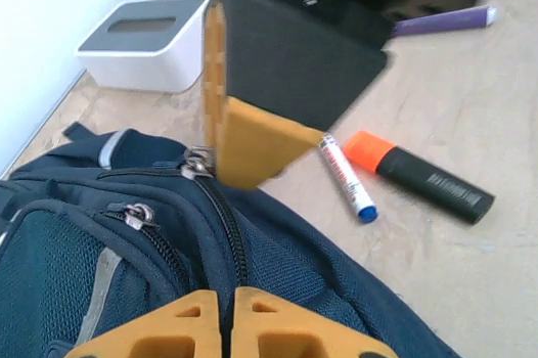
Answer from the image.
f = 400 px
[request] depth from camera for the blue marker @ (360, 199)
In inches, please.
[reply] 11.3 in
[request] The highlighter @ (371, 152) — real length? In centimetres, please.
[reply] 10.9 cm
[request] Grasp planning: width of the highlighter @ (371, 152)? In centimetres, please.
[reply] 2.4 cm
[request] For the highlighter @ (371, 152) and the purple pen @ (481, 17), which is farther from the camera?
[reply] the purple pen
